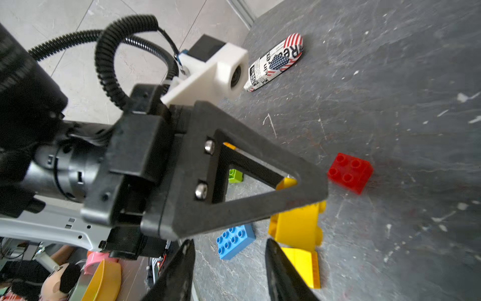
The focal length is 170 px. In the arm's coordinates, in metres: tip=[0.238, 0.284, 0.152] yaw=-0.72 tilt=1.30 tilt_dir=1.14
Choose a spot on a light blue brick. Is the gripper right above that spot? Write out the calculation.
Light blue brick: at (238, 237)
Spot straight below the gripper: (232, 246)
Error right in the picture ~ -0.112 m (as if seen from straight overhead; perspective puts the point's pixel right of the landing spot)
Error up in the picture ~ 0.049 m
Picture right, in the arm's axes = (cos(yaw), sin(yaw)) = (cos(-0.72), sin(-0.72)) = (0.752, -0.659)
Picture up, in the arm's axes = (-sin(yaw), cos(yaw)) = (0.659, 0.752)
Move = error right * picture right + error up * picture up = -0.112 * (0.752, -0.659) + 0.049 * (0.659, 0.752) = (-0.052, 0.111) m
Goal = tip + move = (0.238, 0.284) + (-0.052, 0.111) = (0.186, 0.395) m
Length of the move = sqrt((-0.052)**2 + 0.111**2) = 0.123 m
Lined up (within 0.02 m)? 0.123 >= 0.02, so no
